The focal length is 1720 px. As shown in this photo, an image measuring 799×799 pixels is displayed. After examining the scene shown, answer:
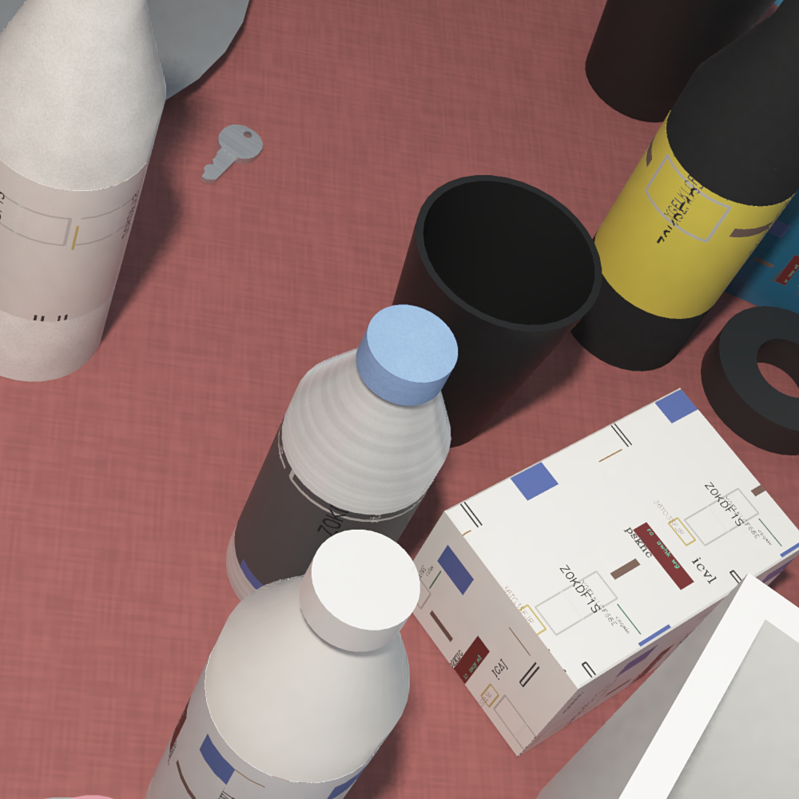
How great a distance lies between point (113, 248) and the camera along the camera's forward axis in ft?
2.039

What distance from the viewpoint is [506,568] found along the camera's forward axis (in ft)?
2.002

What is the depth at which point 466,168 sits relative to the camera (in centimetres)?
80.5

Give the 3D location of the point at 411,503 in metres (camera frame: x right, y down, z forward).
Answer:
(0.004, 0.035, 0.580)

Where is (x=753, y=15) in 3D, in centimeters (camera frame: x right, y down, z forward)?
(16.5, -17.8, 79.9)

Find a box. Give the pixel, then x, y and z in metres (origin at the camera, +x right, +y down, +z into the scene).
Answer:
(594,566), at (0.071, 0.060, 0.622)

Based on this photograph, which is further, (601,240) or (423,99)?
(423,99)

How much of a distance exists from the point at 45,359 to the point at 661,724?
301mm

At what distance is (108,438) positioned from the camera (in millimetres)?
665

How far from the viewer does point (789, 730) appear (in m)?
0.521

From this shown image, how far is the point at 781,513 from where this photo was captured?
2.172 ft

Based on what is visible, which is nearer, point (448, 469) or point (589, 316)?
point (448, 469)

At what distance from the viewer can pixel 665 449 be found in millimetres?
663

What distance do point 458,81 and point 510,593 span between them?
0.322 metres

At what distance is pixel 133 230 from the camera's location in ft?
2.381

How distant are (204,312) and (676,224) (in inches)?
7.73

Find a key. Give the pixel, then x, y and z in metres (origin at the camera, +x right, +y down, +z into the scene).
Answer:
(232, 151), at (-0.074, -0.110, 0.763)

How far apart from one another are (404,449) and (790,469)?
0.875ft

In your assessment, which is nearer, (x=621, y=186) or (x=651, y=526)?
(x=651, y=526)
